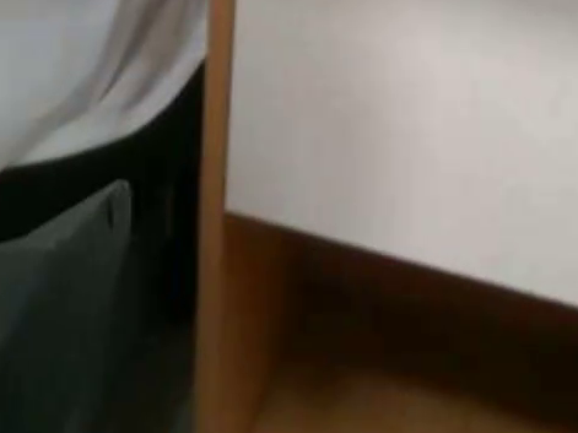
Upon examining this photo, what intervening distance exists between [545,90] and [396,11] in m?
0.071

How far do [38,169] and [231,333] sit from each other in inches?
6.22

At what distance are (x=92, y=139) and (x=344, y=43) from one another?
0.123m

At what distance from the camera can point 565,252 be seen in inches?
11.11

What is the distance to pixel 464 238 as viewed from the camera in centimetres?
29.3

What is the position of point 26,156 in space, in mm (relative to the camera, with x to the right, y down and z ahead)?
(-107, -19, 250)

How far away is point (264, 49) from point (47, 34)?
9.6 centimetres

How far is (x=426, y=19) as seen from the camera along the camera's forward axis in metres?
0.261

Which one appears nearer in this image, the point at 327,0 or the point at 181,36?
the point at 327,0

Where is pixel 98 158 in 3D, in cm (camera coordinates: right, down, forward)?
(-9.4, -2.2, 30.3)

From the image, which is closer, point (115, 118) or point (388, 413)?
point (115, 118)

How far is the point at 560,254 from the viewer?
283 millimetres

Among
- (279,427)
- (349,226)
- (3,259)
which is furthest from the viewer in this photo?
(279,427)

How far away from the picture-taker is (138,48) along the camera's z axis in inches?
12.37

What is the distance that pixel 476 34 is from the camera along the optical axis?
0.257 metres

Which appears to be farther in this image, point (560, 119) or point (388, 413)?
point (388, 413)

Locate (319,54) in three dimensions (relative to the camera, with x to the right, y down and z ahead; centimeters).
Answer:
(1.5, -5.7, 28.0)

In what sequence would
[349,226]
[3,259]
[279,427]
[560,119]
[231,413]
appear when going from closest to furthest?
1. [3,259]
2. [560,119]
3. [349,226]
4. [231,413]
5. [279,427]

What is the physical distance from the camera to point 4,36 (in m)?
0.213

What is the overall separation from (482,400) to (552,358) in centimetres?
10.8

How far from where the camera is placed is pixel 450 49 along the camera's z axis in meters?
0.263

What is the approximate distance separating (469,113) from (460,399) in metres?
0.349

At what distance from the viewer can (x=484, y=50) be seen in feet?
0.850
